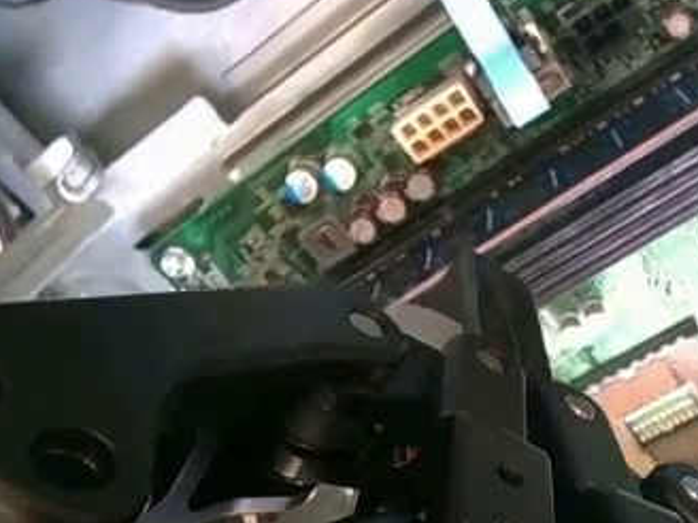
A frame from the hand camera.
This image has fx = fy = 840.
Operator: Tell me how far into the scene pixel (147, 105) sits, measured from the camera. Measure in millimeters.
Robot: The depth is 223 mm.
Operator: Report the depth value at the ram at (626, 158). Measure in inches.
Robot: It's 6.3 in away.
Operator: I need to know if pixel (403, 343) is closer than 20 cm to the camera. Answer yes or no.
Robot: yes
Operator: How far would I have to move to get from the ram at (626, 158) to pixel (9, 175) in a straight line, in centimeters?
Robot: Approximately 15.2 cm.
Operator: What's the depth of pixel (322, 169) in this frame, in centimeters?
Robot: It's 20.4 cm away.
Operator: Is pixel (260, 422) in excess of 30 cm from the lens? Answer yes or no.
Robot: no
